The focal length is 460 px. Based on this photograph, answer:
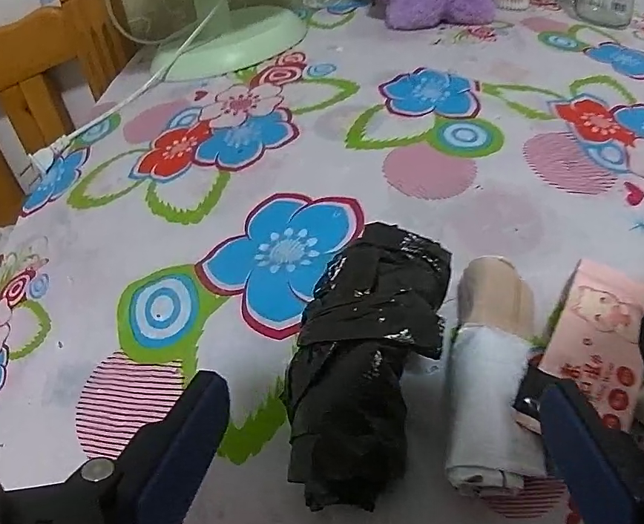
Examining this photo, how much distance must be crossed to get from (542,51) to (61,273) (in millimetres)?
427

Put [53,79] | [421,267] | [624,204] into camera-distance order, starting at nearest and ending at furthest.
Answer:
[421,267] < [624,204] < [53,79]

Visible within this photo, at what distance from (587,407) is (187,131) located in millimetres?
322

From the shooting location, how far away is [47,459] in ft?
0.534

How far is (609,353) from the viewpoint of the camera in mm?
144

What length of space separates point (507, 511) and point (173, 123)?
34.4 cm

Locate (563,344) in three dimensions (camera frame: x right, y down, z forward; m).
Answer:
(0.088, 0.031, 0.150)

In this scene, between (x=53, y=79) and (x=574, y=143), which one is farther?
(x=53, y=79)

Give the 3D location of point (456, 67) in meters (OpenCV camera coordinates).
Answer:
(0.109, -0.163, 0.345)

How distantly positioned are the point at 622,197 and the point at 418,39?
26.6 centimetres

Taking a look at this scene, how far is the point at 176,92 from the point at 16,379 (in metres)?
0.293

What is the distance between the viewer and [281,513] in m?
0.140

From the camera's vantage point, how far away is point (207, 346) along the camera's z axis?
0.193 meters

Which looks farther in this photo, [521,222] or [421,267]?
[521,222]

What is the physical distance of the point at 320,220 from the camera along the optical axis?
236 millimetres

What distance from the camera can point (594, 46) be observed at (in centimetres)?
36.4

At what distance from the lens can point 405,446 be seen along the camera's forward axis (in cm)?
13.4

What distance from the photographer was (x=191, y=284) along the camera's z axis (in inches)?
8.63

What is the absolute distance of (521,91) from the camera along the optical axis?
0.304 meters

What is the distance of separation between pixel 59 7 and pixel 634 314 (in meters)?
0.662

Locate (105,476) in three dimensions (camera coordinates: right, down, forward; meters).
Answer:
(-0.043, 0.041, 0.074)

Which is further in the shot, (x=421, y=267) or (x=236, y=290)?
(x=236, y=290)

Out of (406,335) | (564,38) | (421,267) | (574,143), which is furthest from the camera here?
(564,38)
